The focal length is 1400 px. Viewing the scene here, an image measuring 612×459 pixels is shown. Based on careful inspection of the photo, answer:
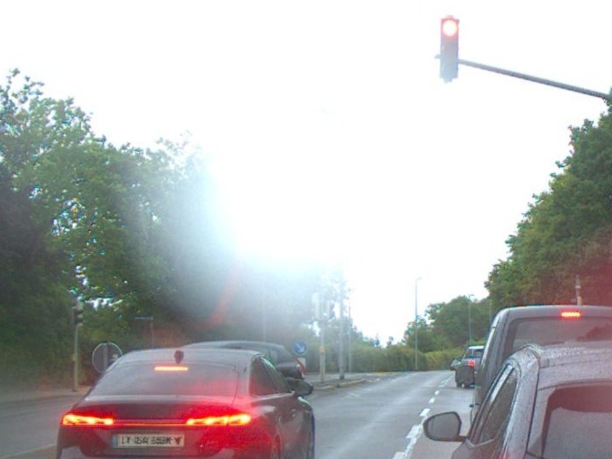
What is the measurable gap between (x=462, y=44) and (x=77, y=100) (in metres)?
58.0

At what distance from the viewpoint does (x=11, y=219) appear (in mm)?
44448

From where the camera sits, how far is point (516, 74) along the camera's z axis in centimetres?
2030

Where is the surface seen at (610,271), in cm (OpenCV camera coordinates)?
(1539, 197, 7002)

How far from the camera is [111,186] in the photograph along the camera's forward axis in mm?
74622

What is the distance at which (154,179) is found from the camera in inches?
2949

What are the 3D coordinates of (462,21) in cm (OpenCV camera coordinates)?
(220, -281, 1996)

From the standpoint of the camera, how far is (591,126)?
69130 mm

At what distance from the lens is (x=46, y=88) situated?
78012 mm

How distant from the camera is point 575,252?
65.8 m

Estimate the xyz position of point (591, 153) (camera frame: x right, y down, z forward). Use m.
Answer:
(13.77, -3.59, 67.31)

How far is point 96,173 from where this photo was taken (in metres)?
73.2

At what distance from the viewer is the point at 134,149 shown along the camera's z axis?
73.6 meters
